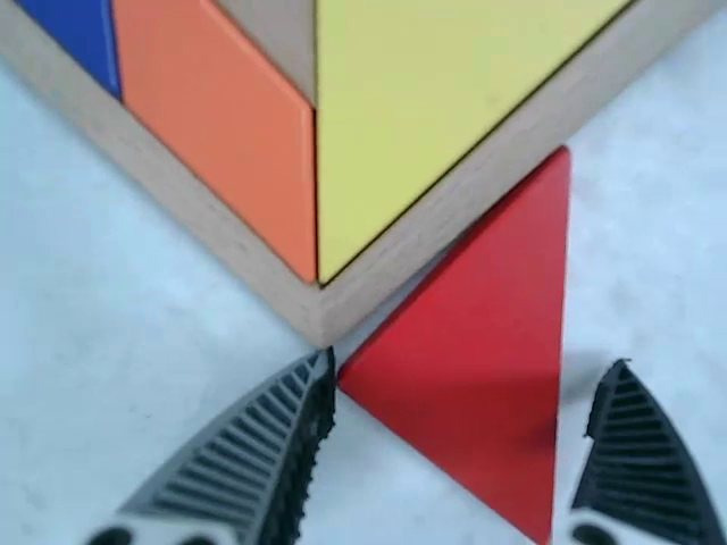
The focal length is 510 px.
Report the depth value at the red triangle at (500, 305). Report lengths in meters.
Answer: 0.111
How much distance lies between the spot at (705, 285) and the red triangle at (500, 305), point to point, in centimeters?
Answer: 4.6
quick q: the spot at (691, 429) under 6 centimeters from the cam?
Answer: no
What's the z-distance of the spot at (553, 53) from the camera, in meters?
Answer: 0.094
